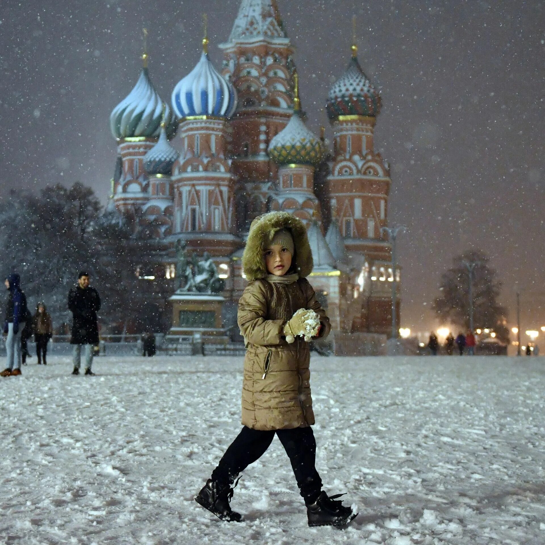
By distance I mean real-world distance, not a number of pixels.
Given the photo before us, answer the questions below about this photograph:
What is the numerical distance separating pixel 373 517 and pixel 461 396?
22.3ft

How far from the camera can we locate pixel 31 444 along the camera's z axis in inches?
259

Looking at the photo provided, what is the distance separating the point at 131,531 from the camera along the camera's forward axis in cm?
409

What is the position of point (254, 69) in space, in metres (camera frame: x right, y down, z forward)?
(-1.09, -12.10, 59.12)

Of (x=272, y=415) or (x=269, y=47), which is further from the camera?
(x=269, y=47)

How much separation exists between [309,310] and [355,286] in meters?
48.2

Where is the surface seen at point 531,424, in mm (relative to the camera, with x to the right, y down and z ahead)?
(2132, 1249, 8148)

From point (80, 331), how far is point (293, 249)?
8.96m

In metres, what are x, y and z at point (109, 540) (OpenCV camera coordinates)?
(-0.65, 1.07, 3.94)

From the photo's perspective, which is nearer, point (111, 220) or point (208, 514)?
point (208, 514)

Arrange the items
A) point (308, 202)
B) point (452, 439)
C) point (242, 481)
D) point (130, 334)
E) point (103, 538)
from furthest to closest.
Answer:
point (308, 202) > point (130, 334) > point (452, 439) > point (242, 481) > point (103, 538)

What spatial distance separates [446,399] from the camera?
10562 millimetres

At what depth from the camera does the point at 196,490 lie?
503cm

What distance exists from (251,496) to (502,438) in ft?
9.42

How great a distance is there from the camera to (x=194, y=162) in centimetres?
5444

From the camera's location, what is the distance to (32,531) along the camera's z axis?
4055 millimetres

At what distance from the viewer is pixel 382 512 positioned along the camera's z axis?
14.7 feet

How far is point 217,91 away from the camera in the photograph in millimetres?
55531

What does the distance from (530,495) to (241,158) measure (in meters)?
54.4

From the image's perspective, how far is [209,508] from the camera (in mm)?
4383

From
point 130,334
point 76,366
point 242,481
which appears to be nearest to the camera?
point 242,481

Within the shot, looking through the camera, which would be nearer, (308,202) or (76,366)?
(76,366)

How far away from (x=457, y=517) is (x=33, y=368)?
45.4 feet
